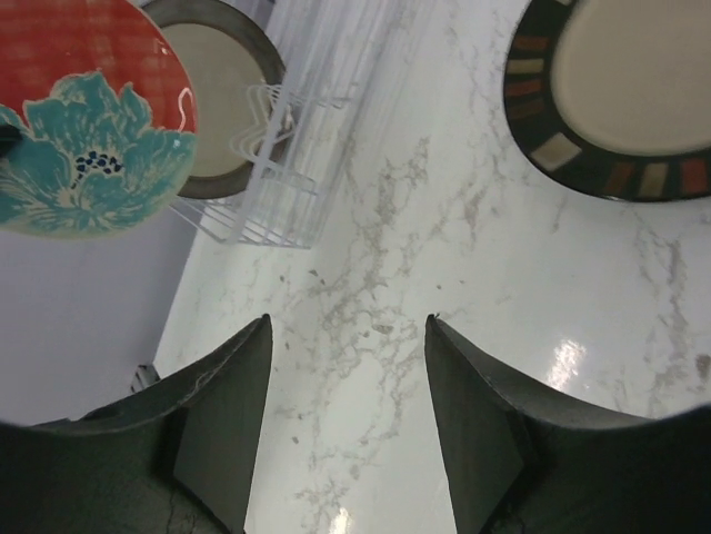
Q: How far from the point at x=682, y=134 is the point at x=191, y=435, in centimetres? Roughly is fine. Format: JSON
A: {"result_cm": 31}
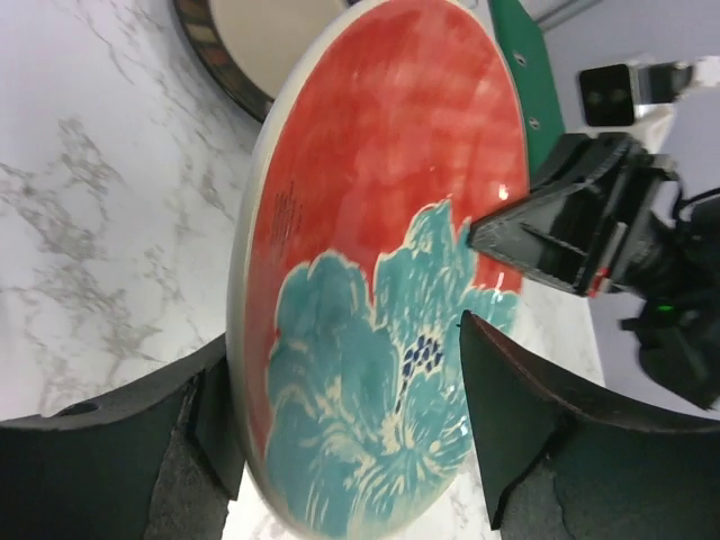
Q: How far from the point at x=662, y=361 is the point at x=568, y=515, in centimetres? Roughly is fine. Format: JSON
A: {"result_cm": 31}
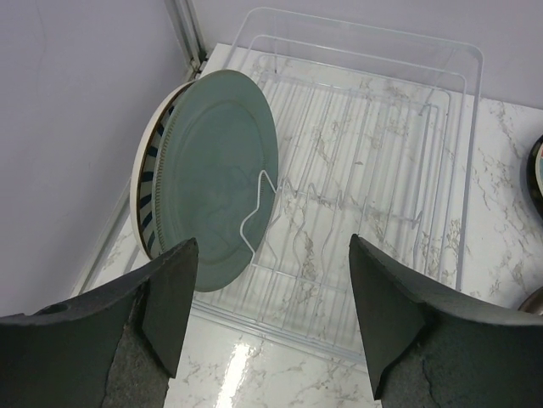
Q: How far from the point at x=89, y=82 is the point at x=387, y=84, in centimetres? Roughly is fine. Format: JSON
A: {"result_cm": 43}
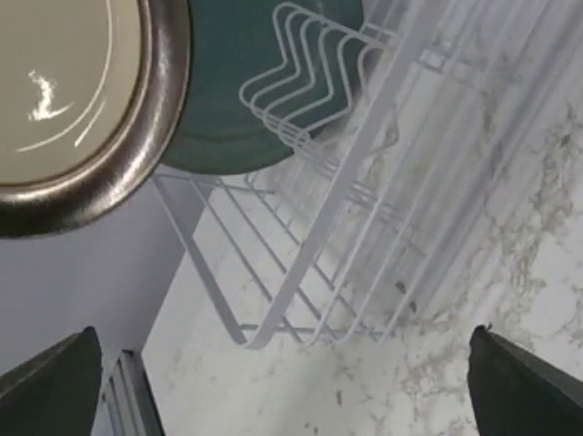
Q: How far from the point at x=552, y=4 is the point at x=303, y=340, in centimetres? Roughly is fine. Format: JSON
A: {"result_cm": 29}
